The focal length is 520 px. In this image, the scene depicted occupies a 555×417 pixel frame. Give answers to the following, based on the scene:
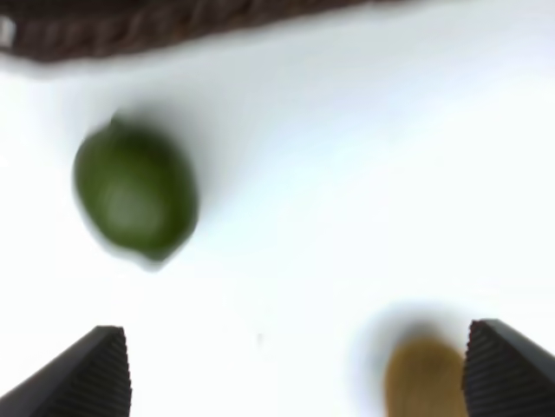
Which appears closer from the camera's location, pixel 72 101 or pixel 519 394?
pixel 519 394

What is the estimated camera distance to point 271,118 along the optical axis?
0.292 meters

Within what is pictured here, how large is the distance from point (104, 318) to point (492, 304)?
0.241m

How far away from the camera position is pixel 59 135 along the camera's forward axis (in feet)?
0.953

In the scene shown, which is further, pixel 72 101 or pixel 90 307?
pixel 90 307

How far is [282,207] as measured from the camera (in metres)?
0.309

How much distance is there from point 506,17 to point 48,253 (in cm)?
28.8

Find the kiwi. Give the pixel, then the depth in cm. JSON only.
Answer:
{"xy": [425, 379], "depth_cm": 30.8}

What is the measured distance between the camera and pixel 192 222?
0.863ft

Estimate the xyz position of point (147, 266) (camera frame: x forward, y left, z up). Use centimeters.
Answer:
(31.7, 8.1, -3.3)

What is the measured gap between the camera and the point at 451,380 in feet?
0.995

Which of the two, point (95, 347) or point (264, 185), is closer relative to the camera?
point (95, 347)

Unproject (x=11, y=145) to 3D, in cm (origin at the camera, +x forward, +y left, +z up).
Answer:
(29.1, 14.8, 3.6)

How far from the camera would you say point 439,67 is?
0.288 meters

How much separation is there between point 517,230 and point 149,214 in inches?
8.49

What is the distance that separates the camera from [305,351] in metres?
0.339

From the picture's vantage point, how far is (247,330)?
1.092 ft

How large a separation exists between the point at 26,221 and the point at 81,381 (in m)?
0.238
